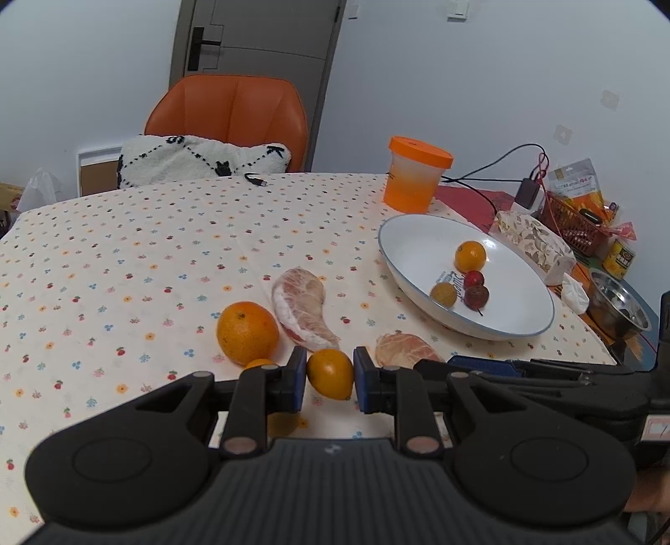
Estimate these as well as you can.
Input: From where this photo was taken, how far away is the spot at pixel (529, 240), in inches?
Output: ~16.0 in.
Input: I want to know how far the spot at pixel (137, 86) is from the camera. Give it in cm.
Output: ~108.4 cm.
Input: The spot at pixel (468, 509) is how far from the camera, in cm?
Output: ~3.9 cm.
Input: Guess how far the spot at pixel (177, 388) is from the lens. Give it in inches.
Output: ~3.3 in.
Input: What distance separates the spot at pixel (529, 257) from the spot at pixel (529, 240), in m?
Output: ~0.025 m.
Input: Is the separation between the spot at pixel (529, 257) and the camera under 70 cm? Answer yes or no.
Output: Yes.
